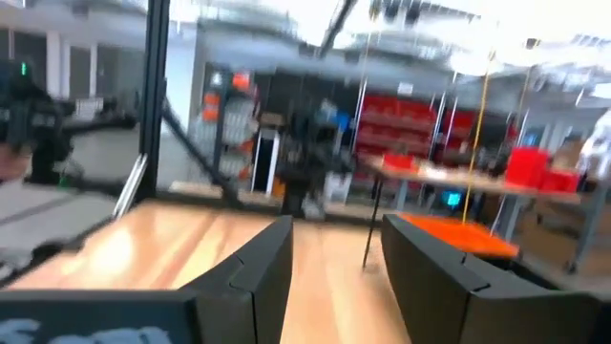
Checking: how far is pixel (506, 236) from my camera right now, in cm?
It's roughly 300.5 centimetres from the lens.
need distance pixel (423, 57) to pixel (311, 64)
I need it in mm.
1640 millimetres or so.
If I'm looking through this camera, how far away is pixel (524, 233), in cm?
It's 331.6 centimetres away.
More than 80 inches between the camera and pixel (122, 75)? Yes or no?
yes
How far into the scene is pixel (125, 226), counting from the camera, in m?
0.577 metres, roughly.
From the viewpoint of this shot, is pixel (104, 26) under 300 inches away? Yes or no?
yes
